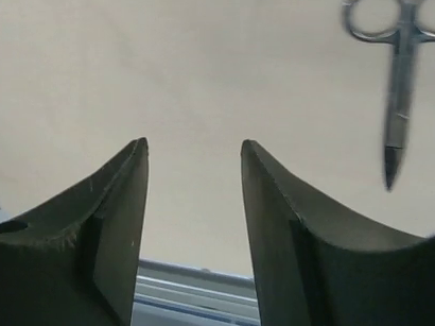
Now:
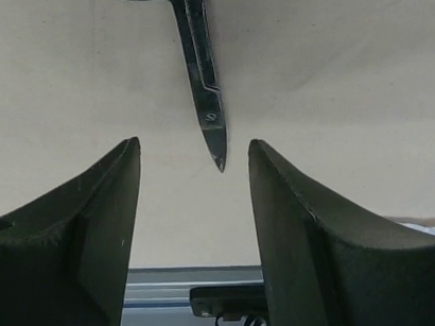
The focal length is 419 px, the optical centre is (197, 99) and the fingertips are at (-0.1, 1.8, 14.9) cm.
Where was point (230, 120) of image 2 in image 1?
[410, 141]
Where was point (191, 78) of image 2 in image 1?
[388, 103]
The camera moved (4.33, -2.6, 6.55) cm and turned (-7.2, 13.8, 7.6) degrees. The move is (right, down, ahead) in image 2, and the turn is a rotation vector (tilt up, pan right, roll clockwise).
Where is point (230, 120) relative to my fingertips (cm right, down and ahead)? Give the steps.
In image 1: (410, 141)
Lens distortion: small
Corrected for the turn = (410, 141) rotated by (7.2, -13.8, -7.6) degrees = (295, 67)
Shift in x = 295 - 230 = 65 px
Pixels from centre = 295 - 197 = 98 px
Depth = (focal length * move right - pixels from centre * move ahead) / shift = (419 * 4.33 - 98 * 6.55) / 65 = (1814.27 - 641.9) / 65 = 1172.37 / 65 = 18.0 cm
Right of the camera = (x - centre x) * depth / focal length = (230 - 197) * 18.0 / 419 = 1.4 cm
Down from the camera = (y - centre y) * depth / focal length = (120 - 99) * 18.0 / 419 = 0.9 cm
Offset = (right, down, depth) - fingertips = (1.4, 0.9, 18.0) - (-0.1, 1.8, 14.9) = (1.5, -0.9, 3.1) cm
Between the fingers? no
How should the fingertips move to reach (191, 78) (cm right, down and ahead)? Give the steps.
In image 1: (388, 103)
Lens distortion: small
Corrected for the turn = (388, 103) rotated by (7.2, -13.8, -7.6) degrees = (273, 34)
Shift in x = 273 - 191 = 82 px
Pixels from centre = 273 - 197 = 76 px
Depth = (focal length * move right - pixels from centre * move ahead) / shift = (419 * 4.33 - 76 * 6.55) / 82 = (1814.27 - 497.8) / 82 = 1316.47 / 82 = 16.1 cm
Right of the camera = (x - centre x) * depth / focal length = (191 - 197) * 16.1 / 419 = -0.2 cm
Down from the camera = (y - centre y) * depth / focal length = (78 - 99) * 16.1 / 419 = -0.8 cm
Offset = (right, down, depth) - fingertips = (-0.2, -0.8, 16.1) - (-0.1, 1.8, 14.9) = (-0.1, -2.6, 1.2) cm
Between the fingers? no
